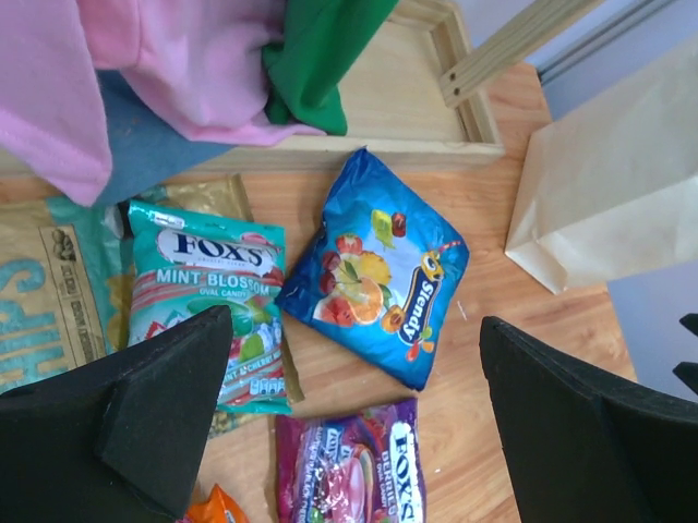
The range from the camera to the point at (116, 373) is 8.5 centimetres.
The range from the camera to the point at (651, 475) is 6.2 centimetres.
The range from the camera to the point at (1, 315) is 26.0 centimetres.
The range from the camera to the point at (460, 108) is 61.1 centimetres.
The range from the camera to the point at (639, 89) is 50.7 centimetres.
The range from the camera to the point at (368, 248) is 41.9 centimetres.
